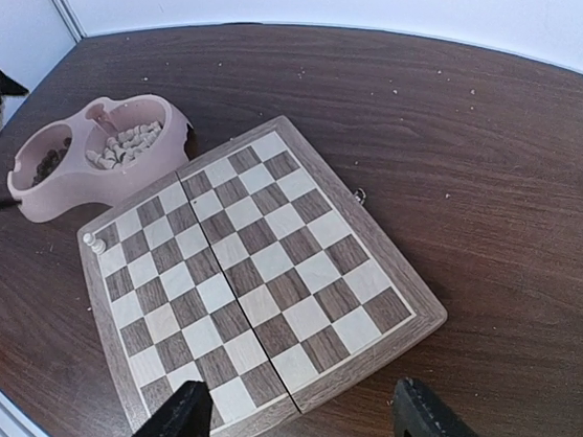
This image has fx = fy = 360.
Input: From where this photo was taken, how far away is pixel (187,64)?
Output: 54.9 centimetres
Input: If I'm looking through this camera, how far away is pixel (338,93)?
Output: 45.4 centimetres
Input: Which sits further from the lens, pixel (188,312) or pixel (292,110)?
Output: Pixel (292,110)
